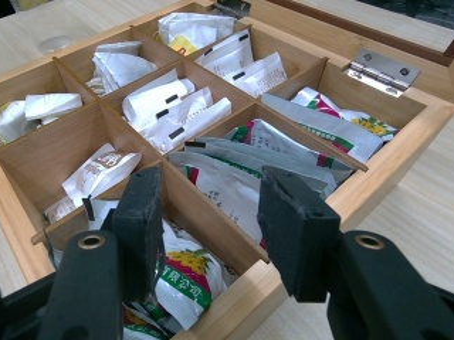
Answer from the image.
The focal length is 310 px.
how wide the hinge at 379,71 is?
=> 0.02 meters
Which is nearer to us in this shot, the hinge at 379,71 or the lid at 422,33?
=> the hinge
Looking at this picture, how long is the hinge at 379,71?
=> 0.04 meters
